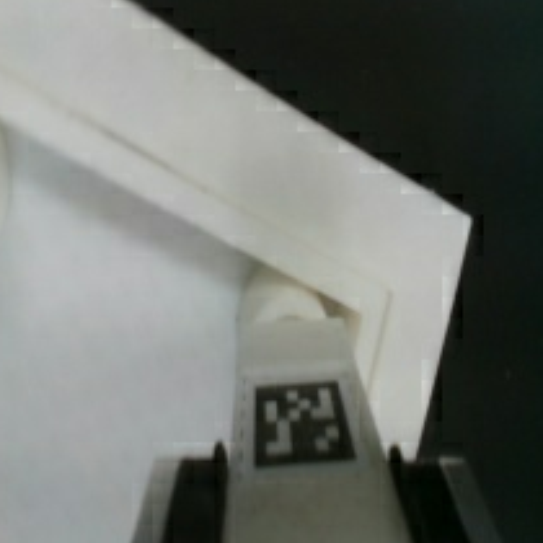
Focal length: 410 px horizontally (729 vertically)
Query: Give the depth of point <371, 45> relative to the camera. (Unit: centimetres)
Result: 14.6 cm
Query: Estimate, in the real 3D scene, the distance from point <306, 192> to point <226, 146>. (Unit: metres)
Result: 0.025 m
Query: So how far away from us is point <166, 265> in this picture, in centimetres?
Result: 15.0 cm
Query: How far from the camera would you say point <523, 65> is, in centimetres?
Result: 15.1 cm
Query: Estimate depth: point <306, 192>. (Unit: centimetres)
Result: 12.2 cm
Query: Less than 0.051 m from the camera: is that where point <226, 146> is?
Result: No
